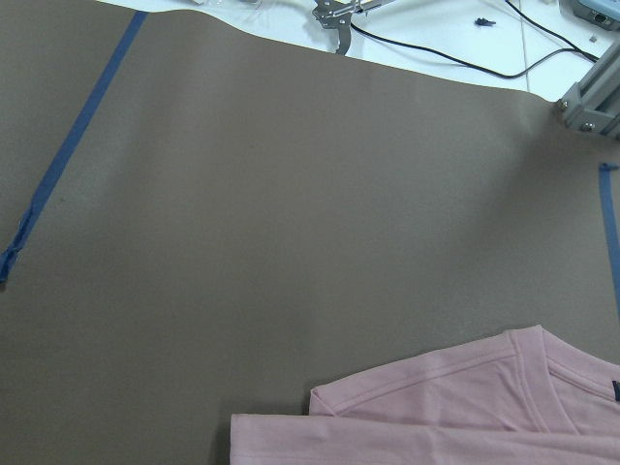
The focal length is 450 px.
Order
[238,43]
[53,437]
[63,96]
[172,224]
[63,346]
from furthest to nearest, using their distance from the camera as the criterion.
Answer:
[238,43] → [63,96] → [172,224] → [63,346] → [53,437]

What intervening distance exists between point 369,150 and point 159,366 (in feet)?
0.692

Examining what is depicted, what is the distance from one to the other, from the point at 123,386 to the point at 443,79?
0.339 m

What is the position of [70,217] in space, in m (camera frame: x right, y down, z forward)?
(-0.152, -0.011, 0.286)

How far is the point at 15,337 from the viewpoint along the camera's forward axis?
24.9 cm

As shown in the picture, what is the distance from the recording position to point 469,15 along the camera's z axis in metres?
0.613

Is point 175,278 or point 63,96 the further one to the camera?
point 63,96

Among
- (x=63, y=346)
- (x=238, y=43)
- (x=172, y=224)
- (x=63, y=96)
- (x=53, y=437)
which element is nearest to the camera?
(x=53, y=437)

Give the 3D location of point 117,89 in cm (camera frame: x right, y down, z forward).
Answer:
(-14.5, -10.9, 33.9)

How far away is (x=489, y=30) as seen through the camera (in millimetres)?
604

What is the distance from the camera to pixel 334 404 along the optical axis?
0.254 m

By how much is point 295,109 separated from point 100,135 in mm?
144

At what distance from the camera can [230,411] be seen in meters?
0.247

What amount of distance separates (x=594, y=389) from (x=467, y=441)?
93 mm

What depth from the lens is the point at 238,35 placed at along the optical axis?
382 mm

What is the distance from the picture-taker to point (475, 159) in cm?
35.5

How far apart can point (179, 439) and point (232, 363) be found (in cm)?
4.7

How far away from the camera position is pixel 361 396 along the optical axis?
0.259m

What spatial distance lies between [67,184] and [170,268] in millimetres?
93

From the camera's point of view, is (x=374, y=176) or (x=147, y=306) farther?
(x=374, y=176)

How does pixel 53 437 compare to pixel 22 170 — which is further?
pixel 22 170

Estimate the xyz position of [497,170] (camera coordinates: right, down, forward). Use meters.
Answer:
(0.146, -0.050, 0.352)

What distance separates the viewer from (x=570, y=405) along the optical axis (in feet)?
0.895
